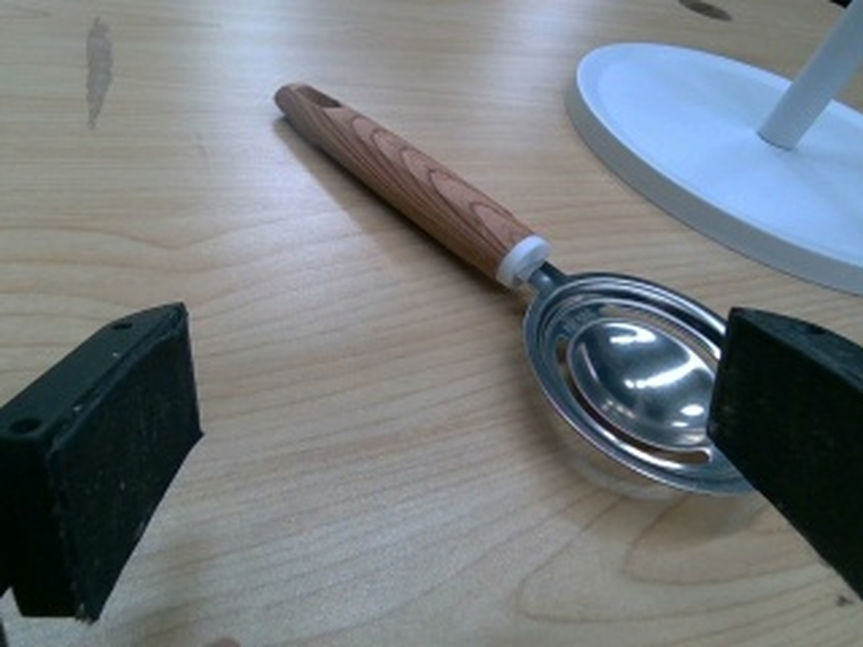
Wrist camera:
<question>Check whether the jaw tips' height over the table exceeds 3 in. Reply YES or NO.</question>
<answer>NO</answer>
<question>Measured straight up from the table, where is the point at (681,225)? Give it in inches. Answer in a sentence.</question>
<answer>It's 0.0 in up.</answer>
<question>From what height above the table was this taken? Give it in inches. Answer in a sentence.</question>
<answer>The camera is at 4.6 in.</answer>
